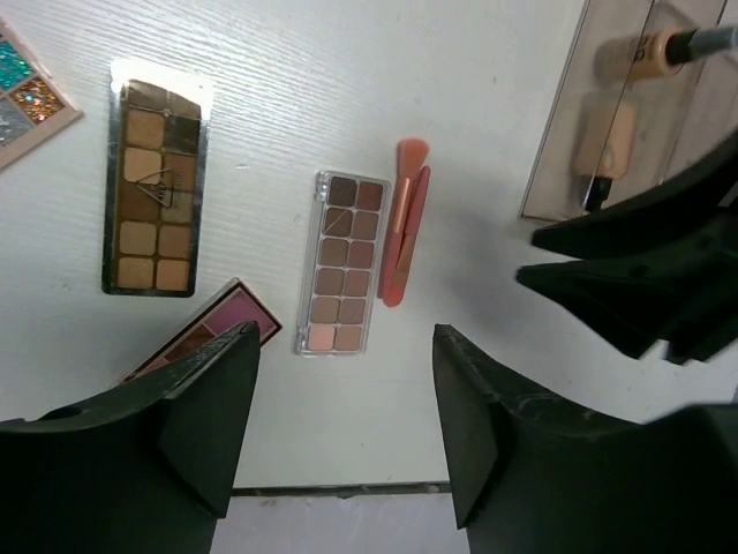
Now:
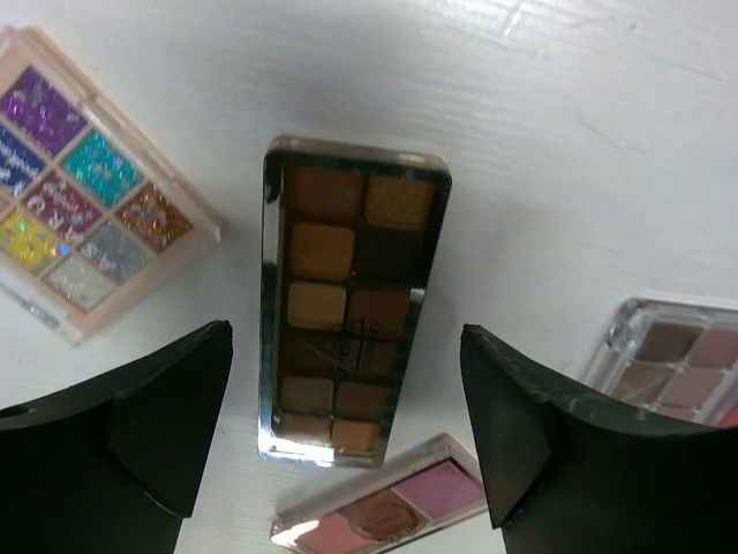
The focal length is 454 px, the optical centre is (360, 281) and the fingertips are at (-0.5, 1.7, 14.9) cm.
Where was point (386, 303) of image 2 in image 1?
[186, 163]
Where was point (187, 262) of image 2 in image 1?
[57, 131]
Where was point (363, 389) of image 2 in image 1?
[176, 232]
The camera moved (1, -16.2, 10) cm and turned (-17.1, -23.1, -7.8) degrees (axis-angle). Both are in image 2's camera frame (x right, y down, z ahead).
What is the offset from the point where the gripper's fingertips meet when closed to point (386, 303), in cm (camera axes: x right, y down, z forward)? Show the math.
Match in image 1: (186, 163)
Lens distortion: small
Without the rotation = (186, 163) rotated by (17.1, 23.1, 7.8) degrees = (396, 1)
Disparity in y = 1 - 303 = -302 px
Pixels from centre = 1 - 281 = -280 px
Depth = (focal length · move down - pixels from centre · move ahead) / disparity = (454 · (-16.2) - (-280) · 10) / (-302) = (-7354.8 - (-2800)) / (-302) = -4554.8 / (-302) = 15.1 cm
Right of the camera = (x - centre x) · depth / focal length = (386 - 360) · 15.1 / 454 = 0.9 cm
Down from the camera = (y - centre y) · depth / focal length = (303 - 281) · 15.1 / 454 = 0.7 cm
Offset = (right, down, depth) - fingertips = (0.9, 0.7, 15.1) - (-0.5, 1.7, 14.9) = (1.4, -1.0, 0.2) cm
Between the fingers? maybe
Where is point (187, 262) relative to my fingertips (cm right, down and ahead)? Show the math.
Match in image 1: (57, 131)
Lens distortion: small
Without the rotation = (57, 131) rotated by (17.1, 23.1, 7.8) degrees = (280, -30)
Disparity in y = -30 - 262 = -292 px
Pixels from centre = -30 - 281 = -311 px
Depth = (focal length · move down - pixels from centre · move ahead) / disparity = (454 · (-16.2) - (-311) · 10) / (-292) = (-7354.8 - (-3110)) / (-292) = -4244.8 / (-292) = 14.5 cm
Right of the camera = (x - centre x) · depth / focal length = (187 - 360) · 14.5 / 454 = -5.5 cm
Down from the camera = (y - centre y) · depth / focal length = (262 - 281) · 14.5 / 454 = -0.6 cm
Offset = (right, down, depth) - fingertips = (-5.5, -0.6, 14.5) - (-0.5, 1.7, 14.9) = (-5.0, -2.3, -0.4) cm
Between the fingers? no
